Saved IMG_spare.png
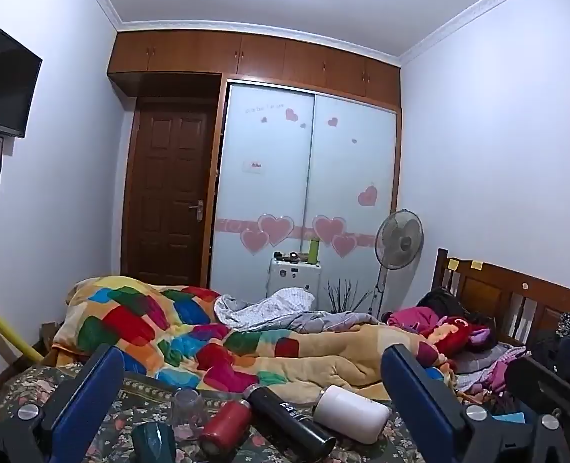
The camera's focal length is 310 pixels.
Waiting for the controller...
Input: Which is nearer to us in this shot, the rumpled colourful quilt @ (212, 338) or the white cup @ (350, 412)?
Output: white cup
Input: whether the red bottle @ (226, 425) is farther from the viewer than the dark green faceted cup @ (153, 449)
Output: yes
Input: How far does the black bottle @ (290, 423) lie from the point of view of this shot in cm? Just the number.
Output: 45.0
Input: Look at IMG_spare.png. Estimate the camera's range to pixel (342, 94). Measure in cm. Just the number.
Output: 238.9
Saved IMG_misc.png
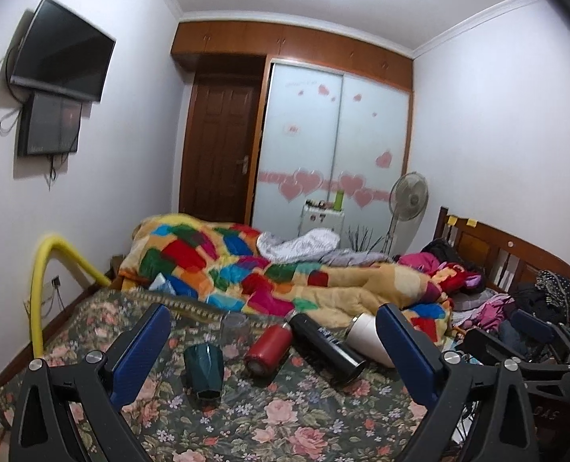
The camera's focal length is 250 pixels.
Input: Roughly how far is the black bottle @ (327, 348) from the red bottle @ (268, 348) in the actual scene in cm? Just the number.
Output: 11.4
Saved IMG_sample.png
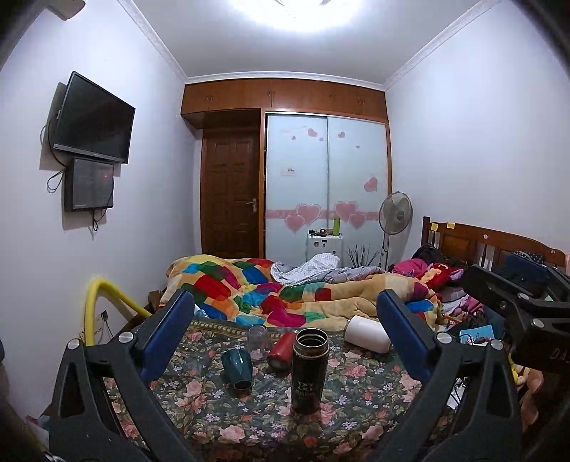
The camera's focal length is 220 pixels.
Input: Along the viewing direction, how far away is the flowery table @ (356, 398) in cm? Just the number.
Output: 35.2
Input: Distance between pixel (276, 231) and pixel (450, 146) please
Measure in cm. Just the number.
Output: 195.1
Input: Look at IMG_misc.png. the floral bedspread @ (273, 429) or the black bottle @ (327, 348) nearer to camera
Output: floral bedspread
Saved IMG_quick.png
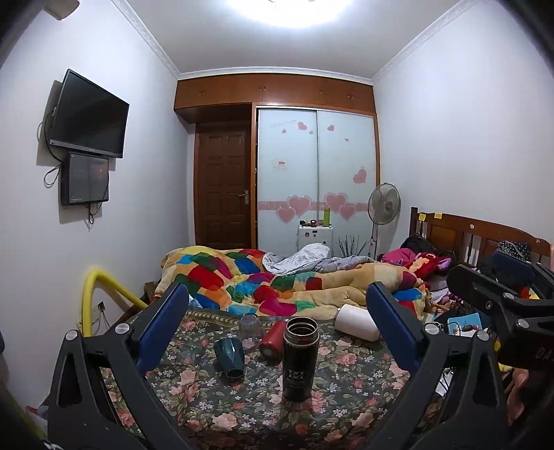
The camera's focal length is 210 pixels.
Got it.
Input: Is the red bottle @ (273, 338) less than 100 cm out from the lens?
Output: yes
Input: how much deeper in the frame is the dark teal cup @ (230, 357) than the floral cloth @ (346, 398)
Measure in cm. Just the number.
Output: 8.5
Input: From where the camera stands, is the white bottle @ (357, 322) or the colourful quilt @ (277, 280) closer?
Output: white bottle
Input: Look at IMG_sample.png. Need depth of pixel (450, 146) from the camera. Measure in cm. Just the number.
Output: 129.0
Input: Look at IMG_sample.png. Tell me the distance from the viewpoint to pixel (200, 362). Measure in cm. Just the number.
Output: 49.5
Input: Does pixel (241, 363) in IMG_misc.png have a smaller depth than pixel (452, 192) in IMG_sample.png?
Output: yes
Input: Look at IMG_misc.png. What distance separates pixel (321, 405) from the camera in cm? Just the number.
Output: 34.5
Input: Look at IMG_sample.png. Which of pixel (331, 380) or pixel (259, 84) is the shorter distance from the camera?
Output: pixel (331, 380)
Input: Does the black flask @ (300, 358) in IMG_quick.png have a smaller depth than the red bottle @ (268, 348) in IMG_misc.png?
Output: yes
